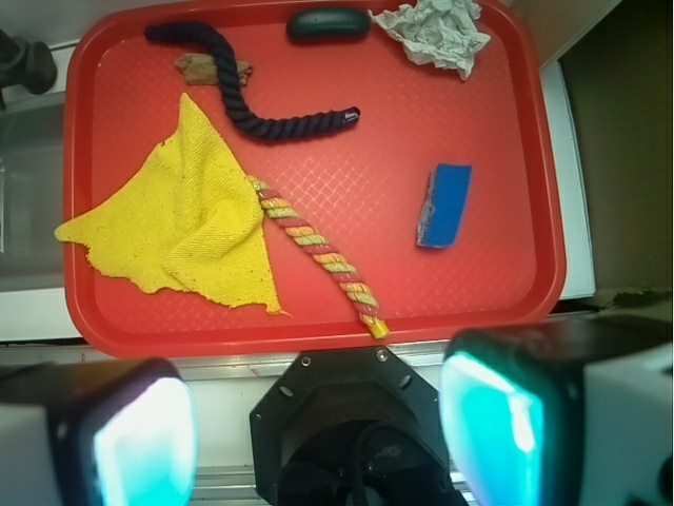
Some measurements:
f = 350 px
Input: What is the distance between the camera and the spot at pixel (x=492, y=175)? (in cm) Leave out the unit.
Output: 34.2
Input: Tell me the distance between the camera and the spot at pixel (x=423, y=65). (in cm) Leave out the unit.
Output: 34.6
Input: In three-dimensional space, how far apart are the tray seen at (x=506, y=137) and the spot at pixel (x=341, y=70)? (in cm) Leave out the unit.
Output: 18.1
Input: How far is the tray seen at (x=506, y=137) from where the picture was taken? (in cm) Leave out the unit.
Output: 34.5
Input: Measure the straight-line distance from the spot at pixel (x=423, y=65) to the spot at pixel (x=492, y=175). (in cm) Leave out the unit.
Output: 13.2
